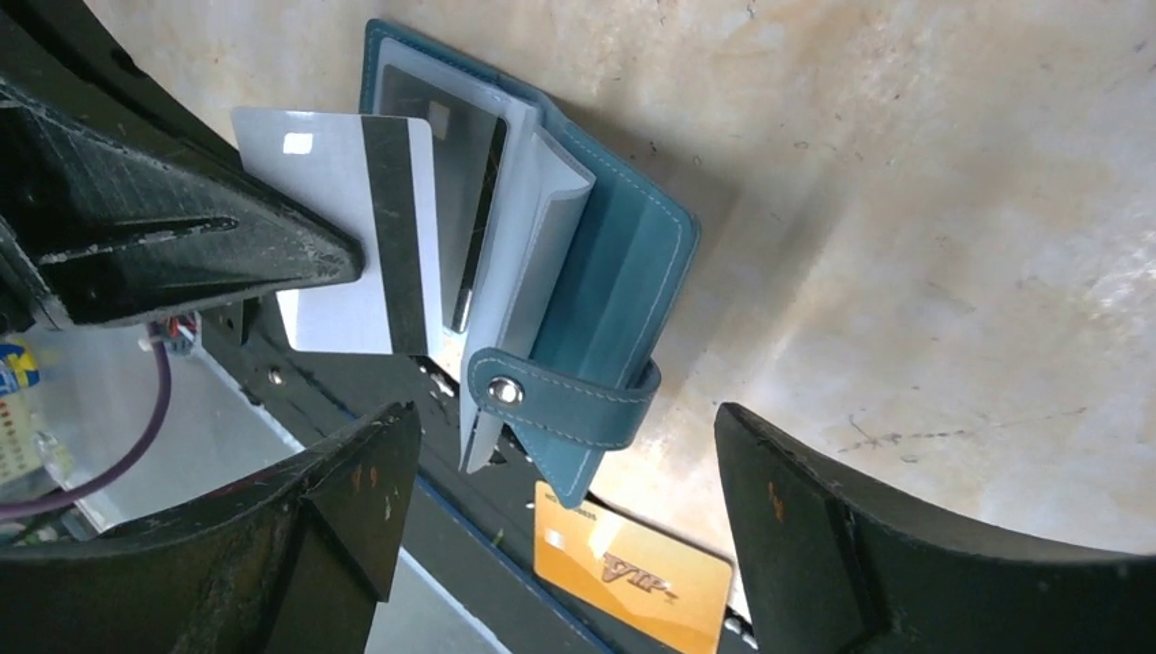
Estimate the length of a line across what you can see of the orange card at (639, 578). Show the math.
Real span ≈ 8.5 cm
Edges: (535, 532), (723, 615)
Apparent span = sqrt((723 - 535)^2 + (615 - 532)^2) = 206 px
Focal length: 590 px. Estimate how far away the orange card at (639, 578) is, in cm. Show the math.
Distance from the camera = focal length * real span / apparent span = 590 * 8.5 / 206 = 24.3 cm
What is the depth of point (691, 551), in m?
0.217
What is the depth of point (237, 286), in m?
0.179
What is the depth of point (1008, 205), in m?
0.133
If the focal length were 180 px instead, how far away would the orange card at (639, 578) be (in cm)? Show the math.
Distance from the camera = focal length * real span / apparent span = 180 * 8.5 / 206 = 7.4 cm
